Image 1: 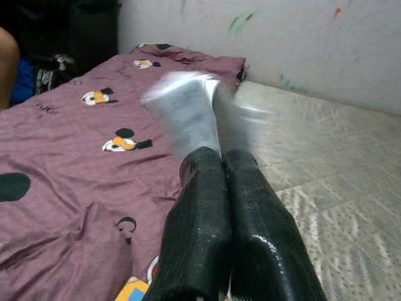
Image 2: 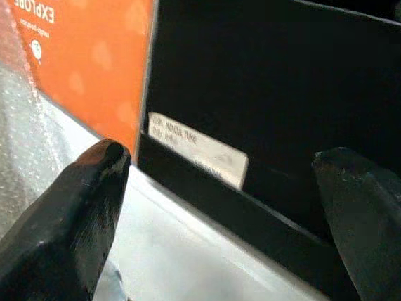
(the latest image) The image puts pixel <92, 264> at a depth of 7 cm.
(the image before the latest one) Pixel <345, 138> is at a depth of 95 cm.
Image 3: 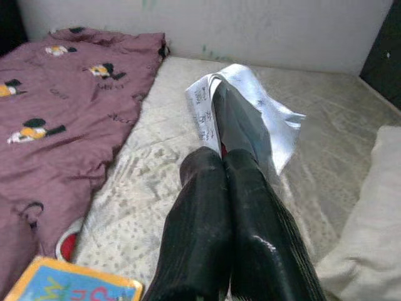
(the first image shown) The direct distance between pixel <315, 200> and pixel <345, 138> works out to 42 cm.
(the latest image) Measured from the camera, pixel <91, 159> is 61 cm away.
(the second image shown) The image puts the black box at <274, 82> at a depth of 12 cm.
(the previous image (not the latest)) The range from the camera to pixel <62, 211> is 6 cm.
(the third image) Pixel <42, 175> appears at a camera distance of 55 cm.
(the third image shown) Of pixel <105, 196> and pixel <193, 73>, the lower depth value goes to pixel <105, 196>.
